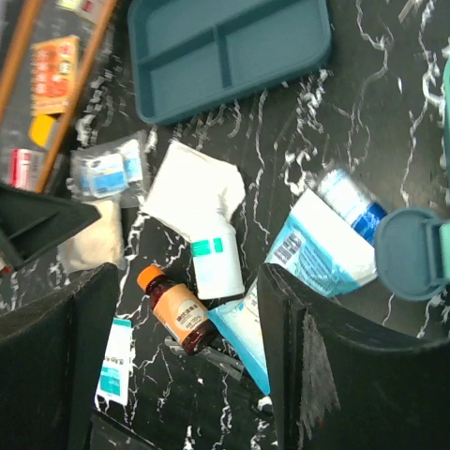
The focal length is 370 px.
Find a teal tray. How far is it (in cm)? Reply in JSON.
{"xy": [204, 53], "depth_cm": 40.2}
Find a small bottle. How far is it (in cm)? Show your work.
Position in the image: (175, 307)
Endpoints: (144, 269), (207, 343)
Apparent span = sqrt((207 - 144)^2 + (343 - 269)^2) = 97 px
Real span: about 10.2 cm
Distance from the camera = focal length * real span / apparent span = 370 * 10.2 / 97 = 38.9 cm
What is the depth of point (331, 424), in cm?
7.1
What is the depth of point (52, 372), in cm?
8.2
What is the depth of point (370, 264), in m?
0.282
